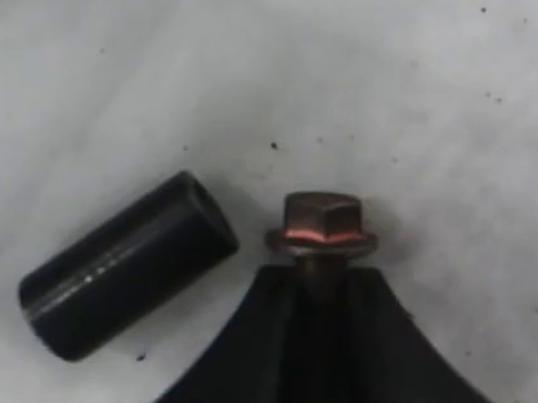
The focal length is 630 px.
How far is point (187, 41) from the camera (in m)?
0.119
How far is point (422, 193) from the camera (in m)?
0.123
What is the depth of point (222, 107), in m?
0.120
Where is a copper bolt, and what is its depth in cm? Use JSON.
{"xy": [323, 227], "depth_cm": 10.7}
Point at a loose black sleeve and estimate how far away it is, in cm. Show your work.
Pixel: (125, 263)
Opposite edges: (98, 228), (152, 308)
Apparent size = √((152 - 98)² + (308 - 228)²) = 97 px
Physical size ≈ 1.6 cm
Distance from the camera = focal length · physical size / apparent size = 630 · 1.6 / 97 = 10.4 cm
